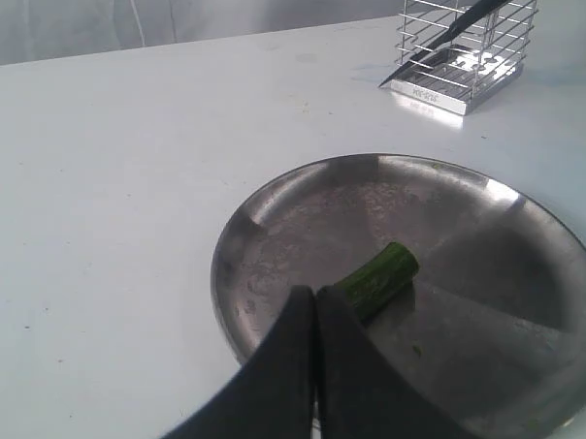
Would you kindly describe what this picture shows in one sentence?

A round metal dish holding a dark green, cylindrical piece sits on a pale surface, with a wire rack behind it and dark gripper fingers in the foreground.

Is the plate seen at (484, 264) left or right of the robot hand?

right

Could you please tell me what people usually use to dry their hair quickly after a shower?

A hair dryer

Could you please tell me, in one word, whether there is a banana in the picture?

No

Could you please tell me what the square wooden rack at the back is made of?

The rack at the back is not wooden; it looks like metal wire.

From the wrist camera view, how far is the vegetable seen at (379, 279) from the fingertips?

approximately 18.9 centimetres

